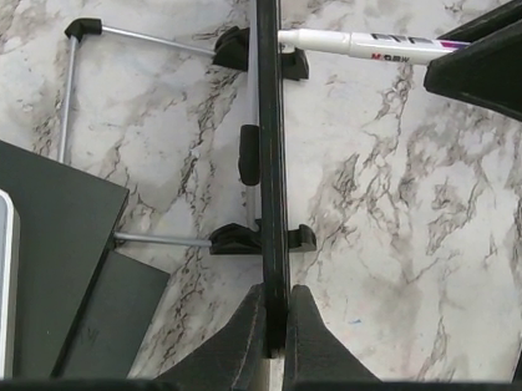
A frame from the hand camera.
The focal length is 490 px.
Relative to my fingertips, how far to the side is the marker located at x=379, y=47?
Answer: Right by 3.6 centimeters.
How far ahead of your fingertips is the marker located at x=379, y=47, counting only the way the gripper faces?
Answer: Approx. 9.8 centimeters.
